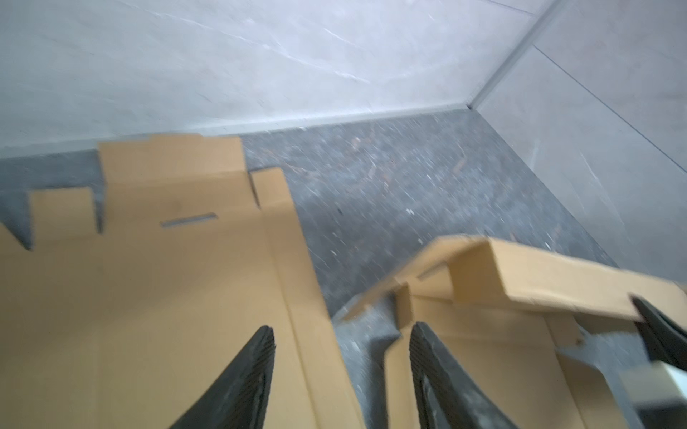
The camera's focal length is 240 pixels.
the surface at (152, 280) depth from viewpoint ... 9.7in.
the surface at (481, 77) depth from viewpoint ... 27.2in.
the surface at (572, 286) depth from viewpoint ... 8.4in.
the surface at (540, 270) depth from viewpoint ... 8.2in.
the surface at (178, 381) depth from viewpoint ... 8.5in.
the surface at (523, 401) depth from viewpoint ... 12.3in.
